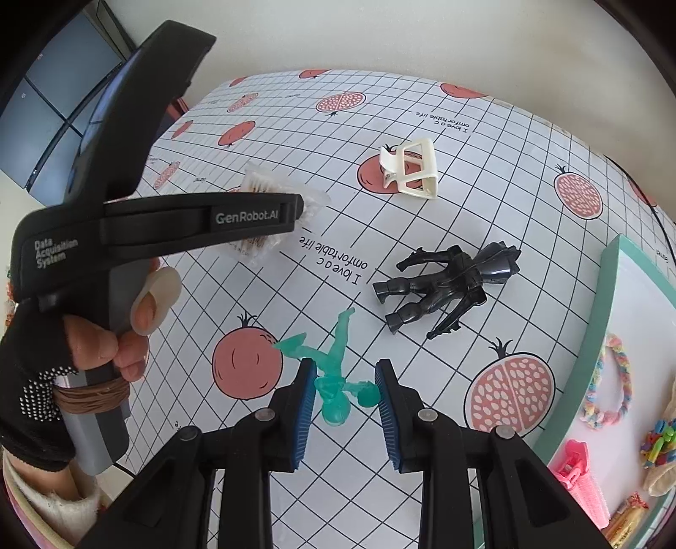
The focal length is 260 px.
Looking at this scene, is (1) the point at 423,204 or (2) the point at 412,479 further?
(1) the point at 423,204

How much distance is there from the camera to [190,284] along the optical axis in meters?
0.24

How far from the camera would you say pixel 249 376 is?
0.19 metres

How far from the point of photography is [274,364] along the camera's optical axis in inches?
7.39

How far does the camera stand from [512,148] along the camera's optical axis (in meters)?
0.20

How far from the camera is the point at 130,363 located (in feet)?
0.30

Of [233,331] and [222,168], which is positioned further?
[222,168]

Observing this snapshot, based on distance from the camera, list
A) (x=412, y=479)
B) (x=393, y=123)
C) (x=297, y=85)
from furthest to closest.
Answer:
(x=297, y=85) > (x=393, y=123) > (x=412, y=479)

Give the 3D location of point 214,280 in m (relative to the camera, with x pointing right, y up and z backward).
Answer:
(-0.125, 0.018, -0.232)

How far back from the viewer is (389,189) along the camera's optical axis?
0.21 metres

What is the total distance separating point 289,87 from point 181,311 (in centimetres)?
42.8

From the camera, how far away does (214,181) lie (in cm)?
29.5

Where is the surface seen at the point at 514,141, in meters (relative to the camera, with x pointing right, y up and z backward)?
(0.188, 0.173, -0.200)

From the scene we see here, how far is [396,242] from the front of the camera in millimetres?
196

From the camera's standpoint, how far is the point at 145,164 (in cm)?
44.2

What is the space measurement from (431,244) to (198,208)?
6.42 inches

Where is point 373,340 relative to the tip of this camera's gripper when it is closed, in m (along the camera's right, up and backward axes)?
(0.020, 0.008, -0.046)

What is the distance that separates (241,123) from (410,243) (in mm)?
371

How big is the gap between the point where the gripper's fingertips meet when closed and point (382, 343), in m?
0.05

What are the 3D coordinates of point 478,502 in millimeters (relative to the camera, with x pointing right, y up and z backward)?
(91, -137, -115)

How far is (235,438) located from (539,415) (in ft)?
0.59

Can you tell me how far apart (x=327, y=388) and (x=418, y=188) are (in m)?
0.18

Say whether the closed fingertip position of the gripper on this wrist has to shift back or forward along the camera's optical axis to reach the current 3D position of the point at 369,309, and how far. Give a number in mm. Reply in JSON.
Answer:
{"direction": "forward", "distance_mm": 54}

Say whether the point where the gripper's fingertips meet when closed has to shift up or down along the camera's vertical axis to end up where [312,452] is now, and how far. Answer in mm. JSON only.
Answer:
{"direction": "down", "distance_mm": 72}

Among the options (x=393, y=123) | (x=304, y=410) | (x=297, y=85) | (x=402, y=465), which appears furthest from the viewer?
(x=297, y=85)

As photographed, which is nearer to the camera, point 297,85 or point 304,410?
point 304,410

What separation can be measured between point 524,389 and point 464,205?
0.15m
